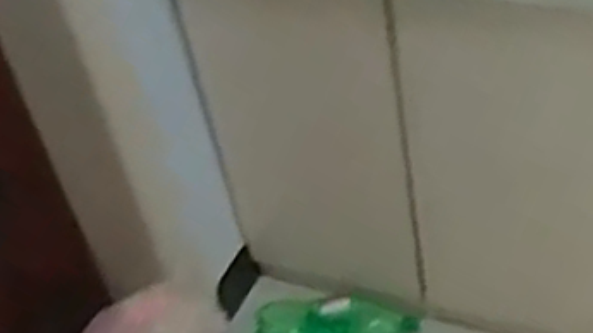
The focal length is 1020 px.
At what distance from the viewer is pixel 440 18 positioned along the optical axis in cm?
166.6

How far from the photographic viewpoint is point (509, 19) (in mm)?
1651

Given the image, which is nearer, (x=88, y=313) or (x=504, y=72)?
(x=504, y=72)

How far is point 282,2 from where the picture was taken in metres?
1.74

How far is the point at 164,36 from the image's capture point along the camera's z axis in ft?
5.69

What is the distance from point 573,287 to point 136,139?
31.94 inches

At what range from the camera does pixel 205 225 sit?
1.89 meters

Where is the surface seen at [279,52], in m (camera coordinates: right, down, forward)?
(-0.030, -0.201, 1.799)

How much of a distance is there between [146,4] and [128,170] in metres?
0.29

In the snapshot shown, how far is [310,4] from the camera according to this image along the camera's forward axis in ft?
5.71

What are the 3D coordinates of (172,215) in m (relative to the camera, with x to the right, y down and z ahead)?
(-0.217, 0.086, 1.822)

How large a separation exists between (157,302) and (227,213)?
0.829 feet

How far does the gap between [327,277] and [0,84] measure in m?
0.70

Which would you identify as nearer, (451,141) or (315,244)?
(451,141)

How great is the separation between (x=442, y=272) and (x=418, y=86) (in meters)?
0.38

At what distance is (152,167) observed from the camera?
1.79 meters

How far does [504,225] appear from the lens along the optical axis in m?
1.82

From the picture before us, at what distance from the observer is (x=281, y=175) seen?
1.94 m

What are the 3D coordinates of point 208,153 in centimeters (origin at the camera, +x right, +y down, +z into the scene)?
(-15.8, -2.4, 187.3)

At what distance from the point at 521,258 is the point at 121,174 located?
723 millimetres
